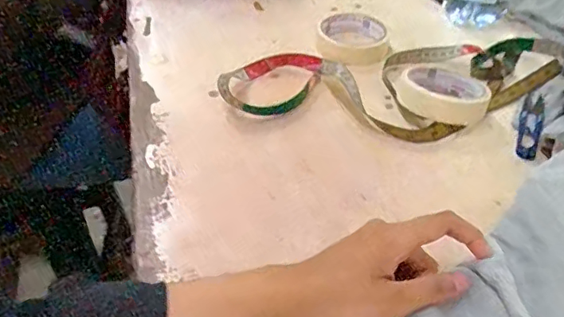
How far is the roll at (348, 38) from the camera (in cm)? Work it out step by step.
Edges: (316, 38), (388, 38)
Physical size ≈ 9.1 cm
Size in the image = 388 - 316 = 72 px
Focal length ≈ 540 px
Distance = focal length · physical size / size in the image = 540 · 9.1 / 72 = 68.2 cm
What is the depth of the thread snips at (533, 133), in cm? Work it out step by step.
Edges: (531, 94), (523, 159)
Physical size ≈ 6.8 cm
Size in the image = √((531 - 523)² + (159 - 94)²) = 65 px
Distance = focal length · physical size / size in the image = 540 · 6.8 / 65 = 56.5 cm
